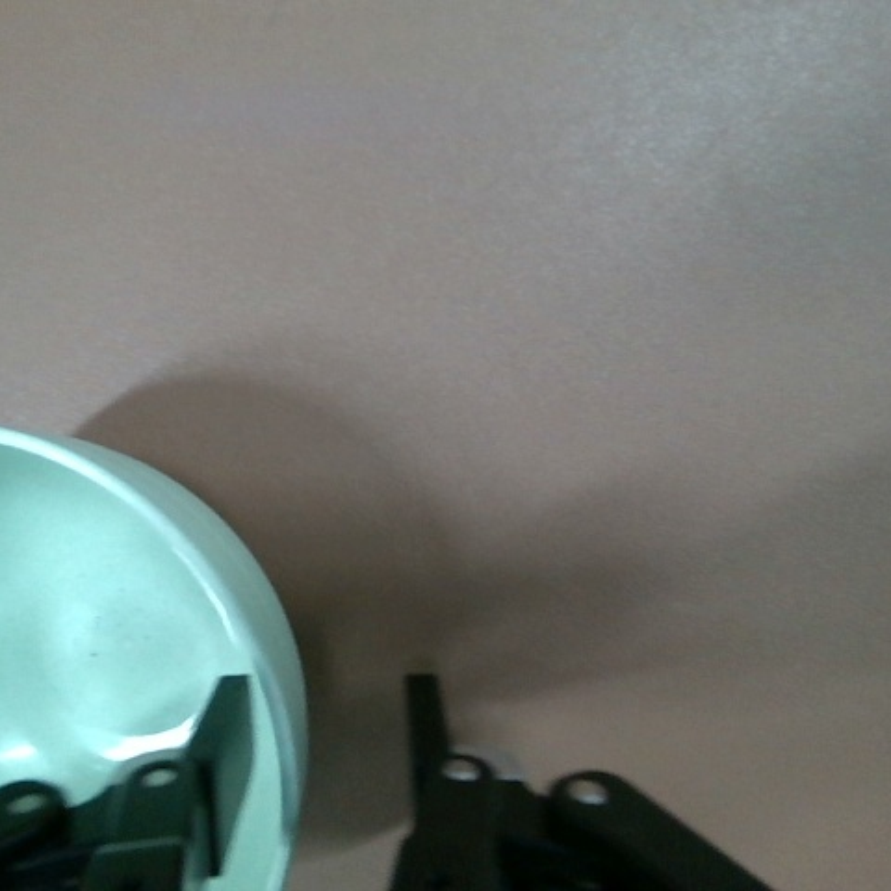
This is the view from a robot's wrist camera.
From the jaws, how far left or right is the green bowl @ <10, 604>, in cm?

left by 7.9cm

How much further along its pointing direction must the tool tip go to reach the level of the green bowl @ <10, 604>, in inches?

0.6in

